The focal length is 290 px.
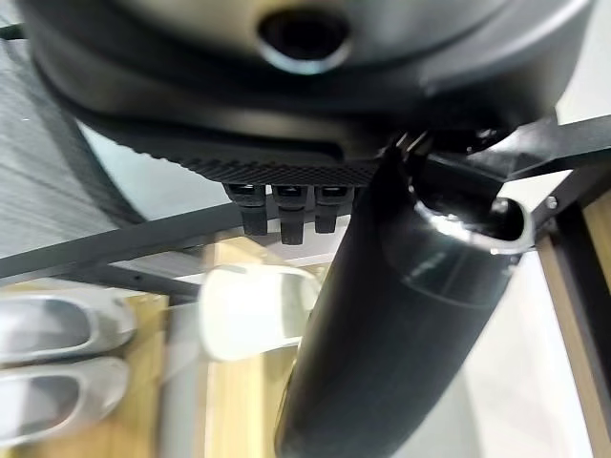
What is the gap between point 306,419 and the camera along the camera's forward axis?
3.42 inches

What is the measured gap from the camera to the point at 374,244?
61 millimetres

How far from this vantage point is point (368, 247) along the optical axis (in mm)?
63

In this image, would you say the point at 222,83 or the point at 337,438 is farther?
the point at 337,438

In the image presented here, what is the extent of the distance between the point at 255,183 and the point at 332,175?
0.023m

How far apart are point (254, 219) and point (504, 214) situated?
15.0cm

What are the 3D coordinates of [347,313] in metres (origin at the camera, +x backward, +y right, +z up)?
(-0.068, 0.006, -0.017)

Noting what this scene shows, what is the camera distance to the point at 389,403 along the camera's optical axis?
0.071 metres

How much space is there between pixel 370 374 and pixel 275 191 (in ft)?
0.287

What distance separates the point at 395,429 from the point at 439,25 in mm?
89

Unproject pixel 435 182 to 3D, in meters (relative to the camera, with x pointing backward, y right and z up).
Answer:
(-0.062, 0.025, 0.013)

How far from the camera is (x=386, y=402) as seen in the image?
7.1 centimetres

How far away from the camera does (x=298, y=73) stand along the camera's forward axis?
4.4 cm

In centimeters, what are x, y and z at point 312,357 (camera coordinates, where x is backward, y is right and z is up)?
(-8.1, -0.2, -3.2)

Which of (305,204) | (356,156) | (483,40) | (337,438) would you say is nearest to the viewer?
(483,40)

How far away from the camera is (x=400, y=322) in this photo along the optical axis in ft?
0.198

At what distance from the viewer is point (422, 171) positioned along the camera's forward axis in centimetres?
6.2

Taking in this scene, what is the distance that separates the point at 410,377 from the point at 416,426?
0.078 ft

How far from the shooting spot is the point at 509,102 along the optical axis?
0.161ft

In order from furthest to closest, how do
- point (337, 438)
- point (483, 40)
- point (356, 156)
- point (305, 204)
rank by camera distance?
point (305, 204)
point (337, 438)
point (356, 156)
point (483, 40)

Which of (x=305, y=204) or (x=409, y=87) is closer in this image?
(x=409, y=87)

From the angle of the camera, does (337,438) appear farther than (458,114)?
Yes

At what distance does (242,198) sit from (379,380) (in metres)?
0.100
